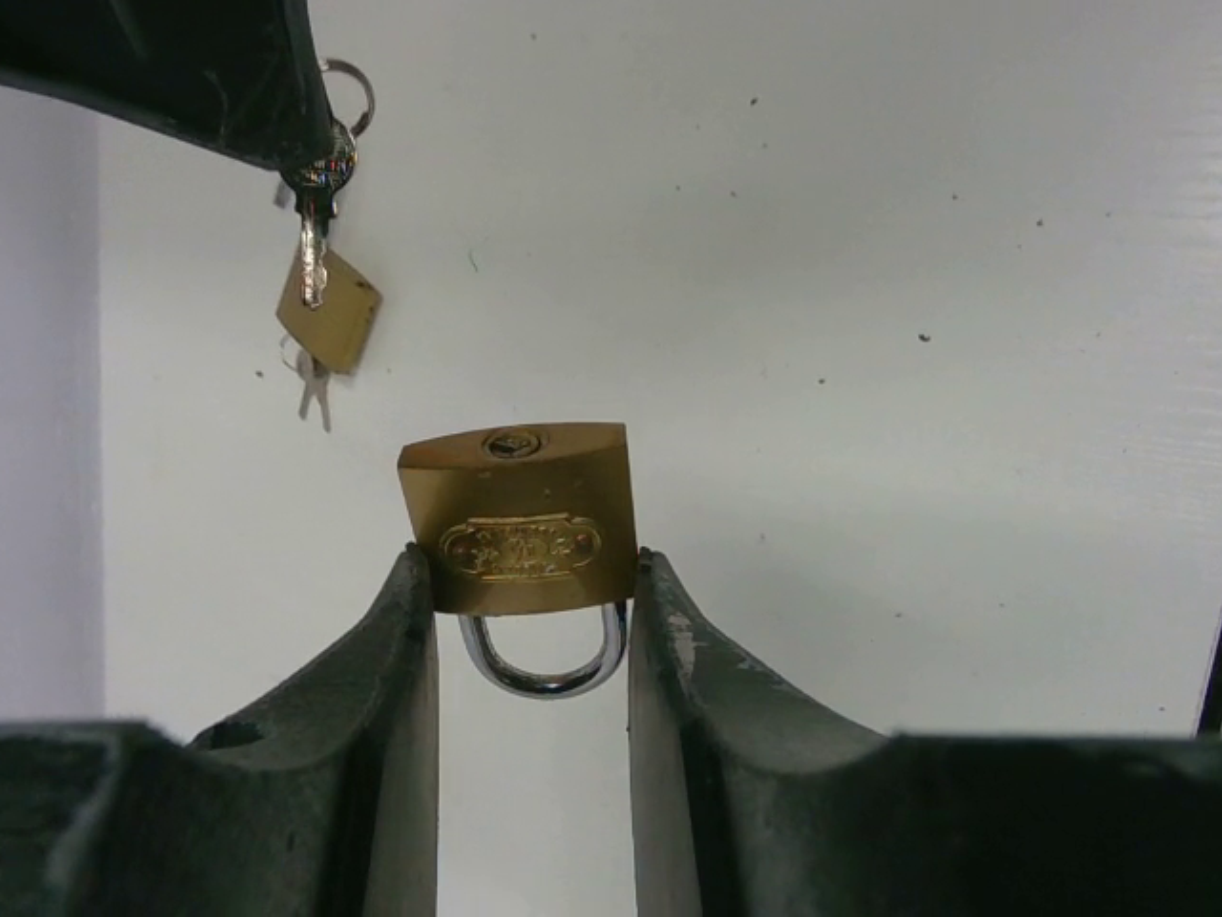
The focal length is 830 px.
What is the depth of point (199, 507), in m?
0.576
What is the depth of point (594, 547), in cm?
13.3
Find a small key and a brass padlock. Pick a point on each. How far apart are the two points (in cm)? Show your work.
Small key: at (317, 180), depth ≈ 14.8 cm
Brass padlock: at (520, 507), depth ≈ 12.9 cm
Difference across the image ≈ 6.9 cm
Depth difference = 14.8 - 12.9 = 1.9 cm
Distance = sqrt(difference across the image^2 + depth difference^2) = sqrt(6.9^2 + 1.9^2) = 7.2 cm
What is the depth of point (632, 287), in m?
0.351
